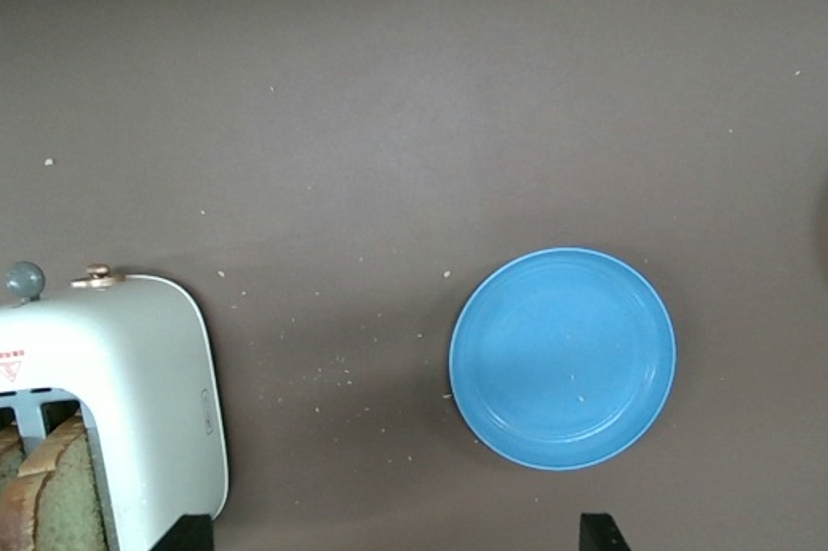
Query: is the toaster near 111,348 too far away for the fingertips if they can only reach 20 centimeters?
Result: Yep.
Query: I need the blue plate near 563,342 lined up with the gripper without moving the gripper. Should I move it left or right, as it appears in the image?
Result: Left.
